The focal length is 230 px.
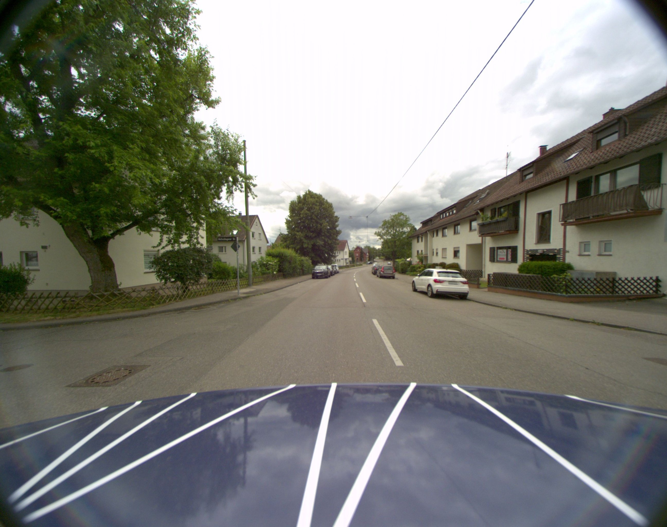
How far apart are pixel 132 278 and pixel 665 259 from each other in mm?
25093

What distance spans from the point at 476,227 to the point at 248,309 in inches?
884

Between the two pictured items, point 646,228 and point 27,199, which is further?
point 646,228

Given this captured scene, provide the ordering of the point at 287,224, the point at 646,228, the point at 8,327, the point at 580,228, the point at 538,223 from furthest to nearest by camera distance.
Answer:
the point at 287,224
the point at 538,223
the point at 580,228
the point at 646,228
the point at 8,327

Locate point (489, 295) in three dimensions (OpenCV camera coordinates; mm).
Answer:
(6915, 1327, 10484)

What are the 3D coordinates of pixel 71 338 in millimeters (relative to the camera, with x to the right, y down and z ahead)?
(-6592, 1813, 5860)

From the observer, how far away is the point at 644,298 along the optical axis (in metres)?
8.69

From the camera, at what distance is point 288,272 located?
85.4 feet

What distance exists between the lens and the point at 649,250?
30.5ft

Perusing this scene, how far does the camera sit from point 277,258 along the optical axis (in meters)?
24.8

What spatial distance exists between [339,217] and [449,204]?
20.1m

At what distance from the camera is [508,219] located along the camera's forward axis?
55.1 feet

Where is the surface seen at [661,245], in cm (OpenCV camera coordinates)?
(1243, -79, 890)

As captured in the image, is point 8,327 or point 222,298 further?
point 222,298

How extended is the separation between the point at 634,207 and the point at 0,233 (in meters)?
30.3

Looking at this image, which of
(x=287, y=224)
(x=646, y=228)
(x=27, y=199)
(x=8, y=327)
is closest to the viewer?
(x=8, y=327)

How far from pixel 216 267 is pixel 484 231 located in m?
20.7

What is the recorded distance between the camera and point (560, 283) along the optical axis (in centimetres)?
1127

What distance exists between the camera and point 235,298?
11695 mm

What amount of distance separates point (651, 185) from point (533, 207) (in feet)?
21.8

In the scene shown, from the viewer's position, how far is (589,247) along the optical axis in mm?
11877

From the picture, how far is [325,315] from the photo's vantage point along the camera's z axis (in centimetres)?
764

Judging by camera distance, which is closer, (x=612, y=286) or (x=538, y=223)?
(x=612, y=286)
